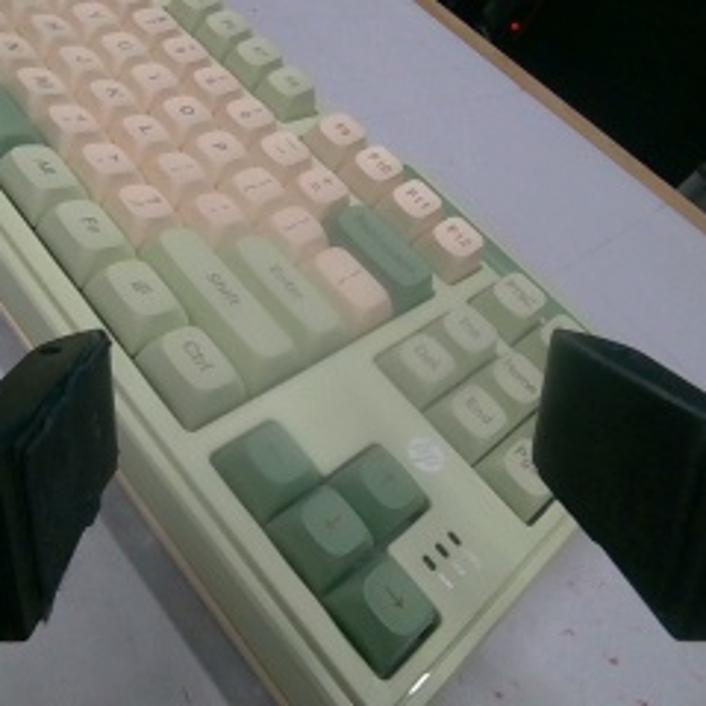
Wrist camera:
Tell me: the keyboard at (177, 210) or the Ctrl at (186, 369), which is nearer the camera?
Answer:
Ctrl
Is the Ctrl at (186, 369)'s width under 3 cm? Answer yes or no.
Answer:
yes
